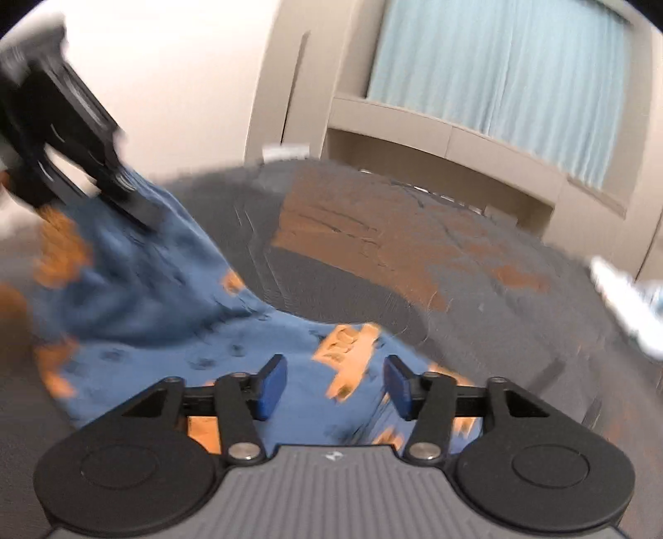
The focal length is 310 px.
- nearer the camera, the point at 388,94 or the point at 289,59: the point at 289,59
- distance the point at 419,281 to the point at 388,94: 1.915m
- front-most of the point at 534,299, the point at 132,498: the point at 132,498
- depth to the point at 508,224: 0.829m
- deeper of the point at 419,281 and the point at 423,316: the point at 419,281
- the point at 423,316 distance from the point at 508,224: 0.750m
